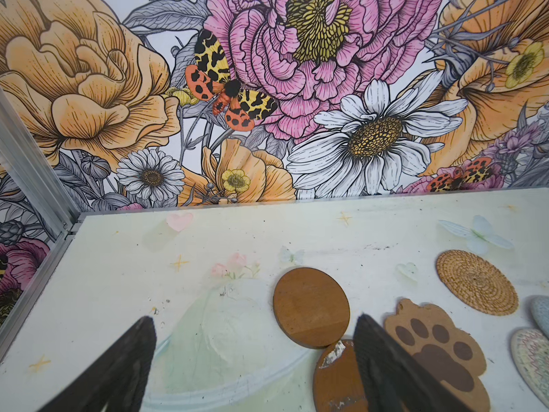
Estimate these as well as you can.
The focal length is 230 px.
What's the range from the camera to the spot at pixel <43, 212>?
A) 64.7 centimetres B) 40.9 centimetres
B
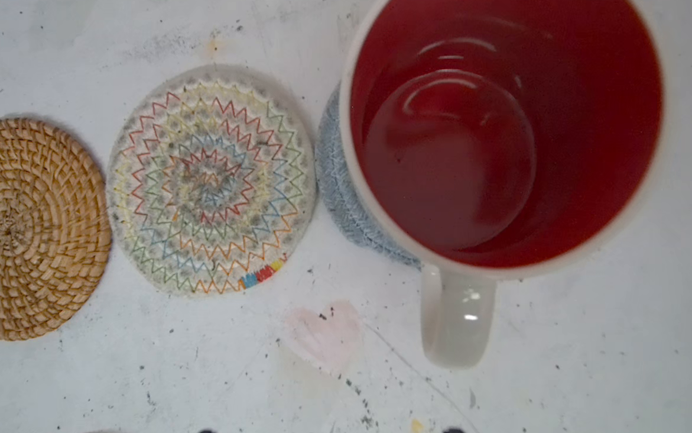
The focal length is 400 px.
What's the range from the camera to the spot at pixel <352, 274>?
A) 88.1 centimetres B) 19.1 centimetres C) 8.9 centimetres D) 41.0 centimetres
B
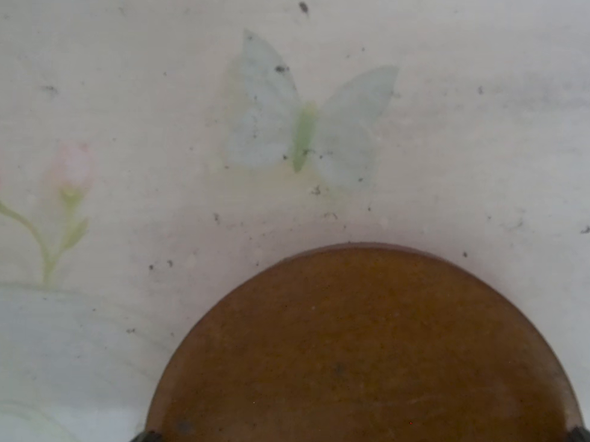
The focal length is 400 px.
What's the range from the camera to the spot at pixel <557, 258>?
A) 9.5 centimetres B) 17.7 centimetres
A
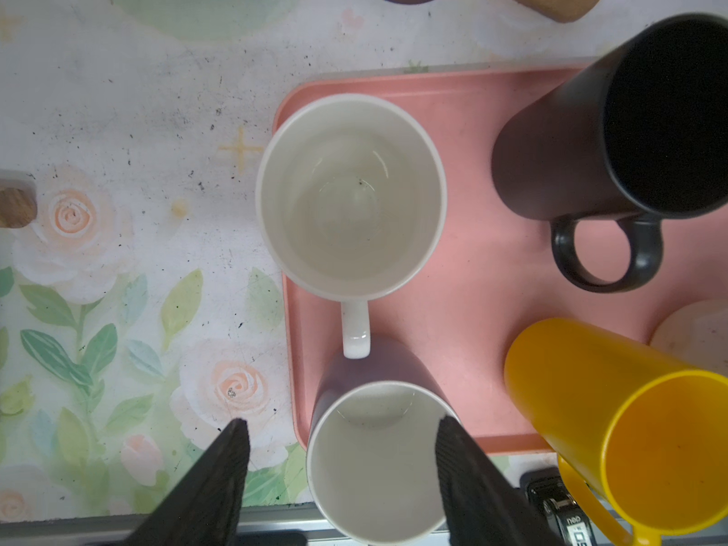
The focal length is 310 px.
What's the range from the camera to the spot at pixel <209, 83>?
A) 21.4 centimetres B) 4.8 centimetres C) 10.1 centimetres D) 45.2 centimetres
A
